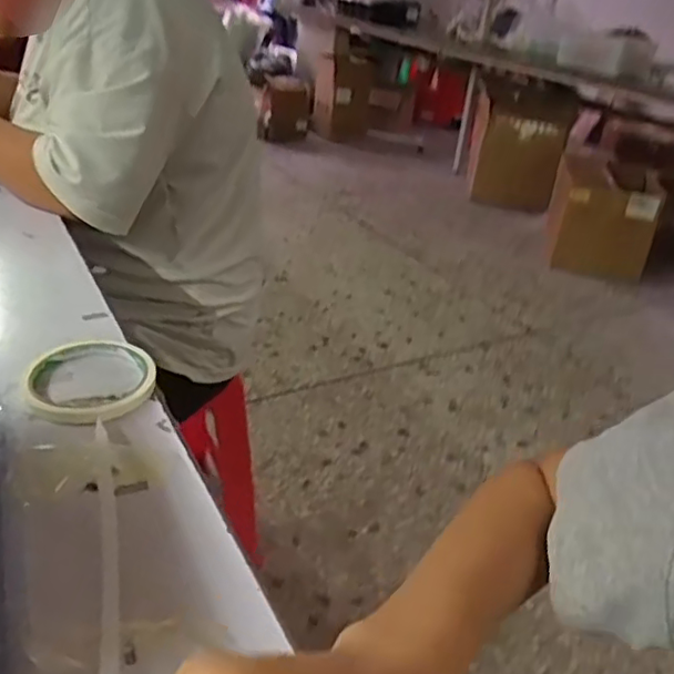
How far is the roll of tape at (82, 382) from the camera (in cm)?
47.5
